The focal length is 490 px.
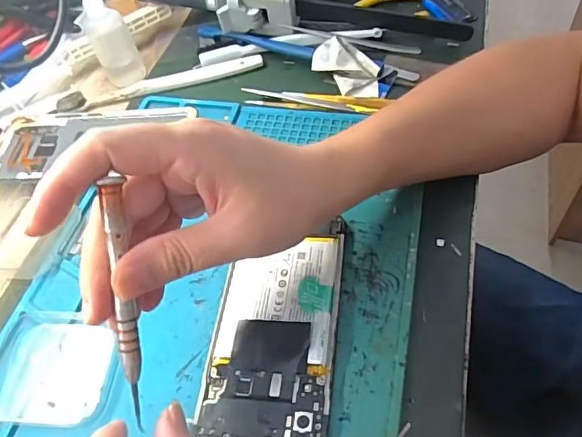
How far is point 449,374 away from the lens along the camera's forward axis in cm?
26.7

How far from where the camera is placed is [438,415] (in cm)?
25.6

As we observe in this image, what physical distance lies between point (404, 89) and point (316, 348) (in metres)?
0.239

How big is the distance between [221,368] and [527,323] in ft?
1.365

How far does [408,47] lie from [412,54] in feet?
0.034

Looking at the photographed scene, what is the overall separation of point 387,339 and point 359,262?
2.15 inches

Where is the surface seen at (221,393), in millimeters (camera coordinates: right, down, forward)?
(-37, 96, 270)

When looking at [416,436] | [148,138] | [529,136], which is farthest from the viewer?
[529,136]

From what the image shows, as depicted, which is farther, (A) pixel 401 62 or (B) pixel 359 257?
(A) pixel 401 62

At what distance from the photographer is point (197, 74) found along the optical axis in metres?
0.443

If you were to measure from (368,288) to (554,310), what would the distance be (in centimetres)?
33.2

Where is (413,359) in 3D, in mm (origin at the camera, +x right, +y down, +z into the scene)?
(71, 81, 274)

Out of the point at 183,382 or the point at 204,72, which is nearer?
the point at 183,382

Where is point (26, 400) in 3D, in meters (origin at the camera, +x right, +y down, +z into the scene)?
(-0.147, 0.102, 0.285)

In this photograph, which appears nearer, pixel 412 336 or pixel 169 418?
pixel 169 418

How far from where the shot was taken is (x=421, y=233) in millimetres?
318

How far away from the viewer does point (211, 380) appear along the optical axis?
275mm

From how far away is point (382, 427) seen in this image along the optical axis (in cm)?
25.4

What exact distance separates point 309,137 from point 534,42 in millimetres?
177

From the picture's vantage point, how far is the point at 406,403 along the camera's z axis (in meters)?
0.261

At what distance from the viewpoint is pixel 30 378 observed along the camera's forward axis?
29.3 centimetres

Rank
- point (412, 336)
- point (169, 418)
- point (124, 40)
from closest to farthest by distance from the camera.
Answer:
1. point (169, 418)
2. point (412, 336)
3. point (124, 40)

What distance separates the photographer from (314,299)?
29.0cm
